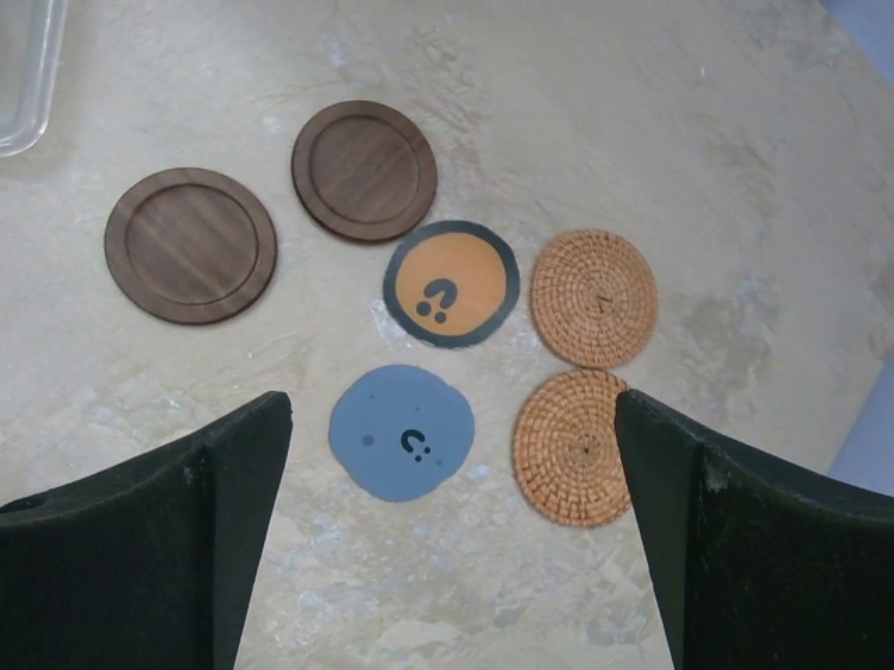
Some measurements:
The camera is separated from the tan woven coaster at (566, 459) by 14.5 inches.
The camera is separated from the smooth blue-grey coaster at (401, 426) by 13.4 inches.
The camera is separated from the dark brown coaster at (190, 237) by 12.2 inches.
